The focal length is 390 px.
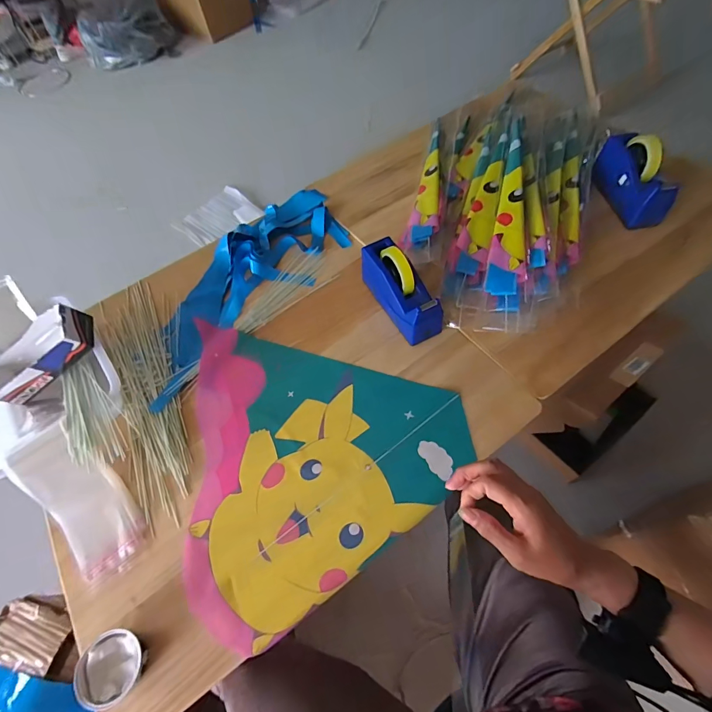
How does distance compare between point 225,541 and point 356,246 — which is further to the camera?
point 356,246

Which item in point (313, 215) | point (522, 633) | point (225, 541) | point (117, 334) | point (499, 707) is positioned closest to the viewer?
point (499, 707)

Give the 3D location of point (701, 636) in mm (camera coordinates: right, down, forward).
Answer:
(290, 235, 327)

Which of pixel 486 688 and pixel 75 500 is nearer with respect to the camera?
pixel 486 688

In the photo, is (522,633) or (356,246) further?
(356,246)

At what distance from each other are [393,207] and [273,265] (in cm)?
32.9

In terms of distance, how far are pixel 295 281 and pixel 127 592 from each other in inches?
24.89

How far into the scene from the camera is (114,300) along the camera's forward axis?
0.889m

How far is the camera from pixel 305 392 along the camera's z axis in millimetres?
723

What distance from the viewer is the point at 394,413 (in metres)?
0.692

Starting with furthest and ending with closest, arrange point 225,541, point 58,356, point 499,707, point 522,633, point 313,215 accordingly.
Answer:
point 313,215, point 58,356, point 225,541, point 522,633, point 499,707

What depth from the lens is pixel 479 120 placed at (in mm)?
1119

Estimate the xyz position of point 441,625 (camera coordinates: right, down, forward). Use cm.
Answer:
(15.8, 50.0, 71.6)

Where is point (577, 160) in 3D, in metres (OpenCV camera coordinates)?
(0.519, -0.459, 0.928)

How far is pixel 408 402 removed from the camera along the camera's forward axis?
698 mm

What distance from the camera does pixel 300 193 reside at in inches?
40.75

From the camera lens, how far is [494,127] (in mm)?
1042

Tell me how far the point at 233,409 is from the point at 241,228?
45.1cm

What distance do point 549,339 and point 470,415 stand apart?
217 mm

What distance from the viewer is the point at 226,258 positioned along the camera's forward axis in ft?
2.959

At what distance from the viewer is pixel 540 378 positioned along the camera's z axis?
2.305 ft

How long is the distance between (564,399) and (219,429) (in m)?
0.784

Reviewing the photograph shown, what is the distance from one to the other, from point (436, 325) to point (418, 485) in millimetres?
292
